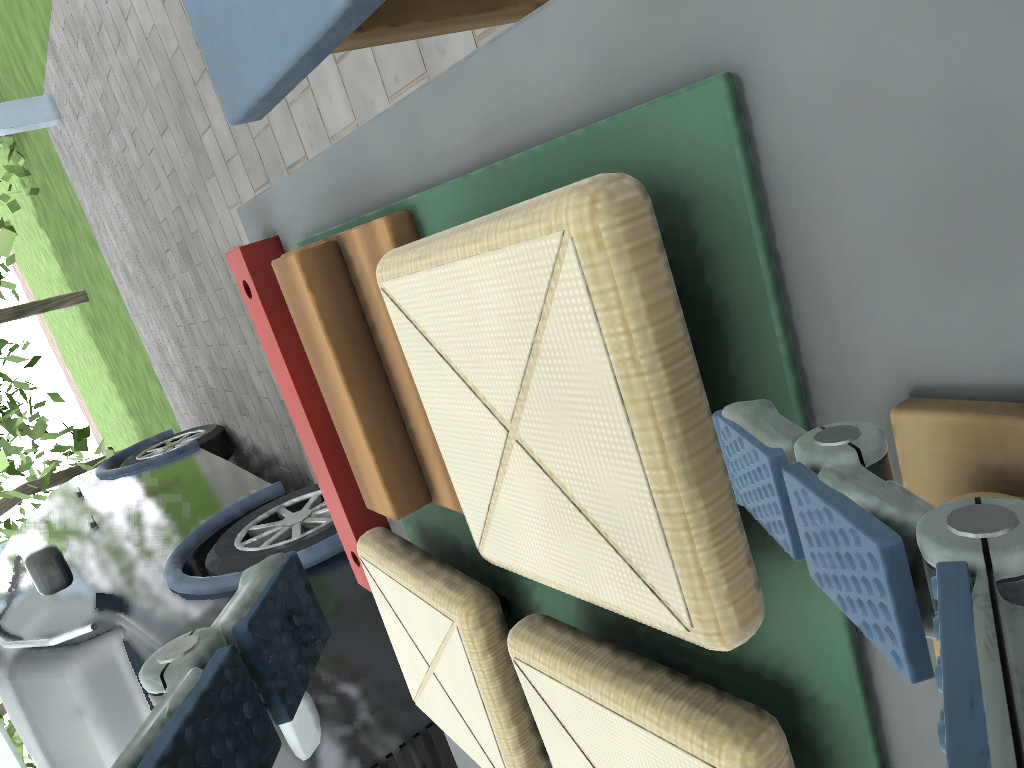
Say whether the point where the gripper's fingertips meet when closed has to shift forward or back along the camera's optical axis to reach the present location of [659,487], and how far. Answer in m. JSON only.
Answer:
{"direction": "forward", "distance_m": 0.044}

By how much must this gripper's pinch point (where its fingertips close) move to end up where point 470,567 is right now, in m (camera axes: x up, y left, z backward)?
(-0.081, 0.028, -0.303)

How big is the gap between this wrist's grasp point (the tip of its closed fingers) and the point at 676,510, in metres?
0.064

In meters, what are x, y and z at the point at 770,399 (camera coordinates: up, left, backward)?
(-0.005, -0.079, -0.223)

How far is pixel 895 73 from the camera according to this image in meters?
0.166

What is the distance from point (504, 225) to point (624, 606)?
13.3cm

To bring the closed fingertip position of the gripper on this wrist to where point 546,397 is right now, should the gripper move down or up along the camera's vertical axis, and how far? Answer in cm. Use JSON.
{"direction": "up", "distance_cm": 3.3}

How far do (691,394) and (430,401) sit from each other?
0.434 feet

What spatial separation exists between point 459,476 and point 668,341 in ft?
0.460

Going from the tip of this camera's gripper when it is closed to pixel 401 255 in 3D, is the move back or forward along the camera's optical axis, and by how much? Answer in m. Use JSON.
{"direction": "forward", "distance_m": 0.119}

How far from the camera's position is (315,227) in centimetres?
46.8

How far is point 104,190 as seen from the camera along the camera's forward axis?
203.88 inches

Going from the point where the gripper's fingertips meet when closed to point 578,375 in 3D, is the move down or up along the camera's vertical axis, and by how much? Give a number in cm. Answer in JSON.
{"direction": "up", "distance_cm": 4.0}

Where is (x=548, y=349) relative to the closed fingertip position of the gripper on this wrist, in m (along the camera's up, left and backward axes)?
(0.048, -0.010, -0.058)

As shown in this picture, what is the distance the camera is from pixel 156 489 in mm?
3769

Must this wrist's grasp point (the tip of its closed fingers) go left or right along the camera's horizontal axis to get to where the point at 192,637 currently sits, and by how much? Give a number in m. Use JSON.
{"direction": "left", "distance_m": 0.065}

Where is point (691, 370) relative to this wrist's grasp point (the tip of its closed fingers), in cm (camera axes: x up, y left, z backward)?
(4.1, -4.9, -4.0)

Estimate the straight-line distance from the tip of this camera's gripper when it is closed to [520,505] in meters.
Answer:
0.114

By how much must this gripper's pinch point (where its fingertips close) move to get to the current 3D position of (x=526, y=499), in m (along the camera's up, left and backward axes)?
(-0.006, -0.004, -0.108)

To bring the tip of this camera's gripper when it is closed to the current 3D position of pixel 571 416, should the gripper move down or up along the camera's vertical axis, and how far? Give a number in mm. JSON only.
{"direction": "up", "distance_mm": 27}
